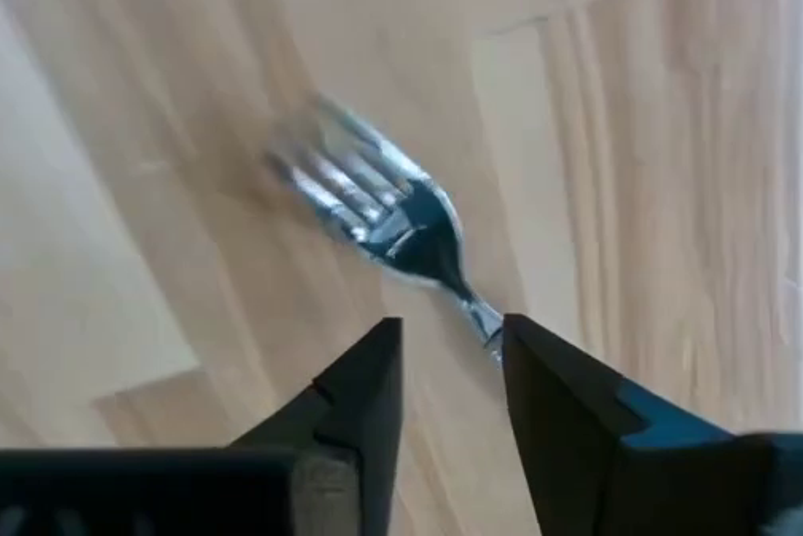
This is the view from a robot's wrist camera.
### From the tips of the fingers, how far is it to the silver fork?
36 mm

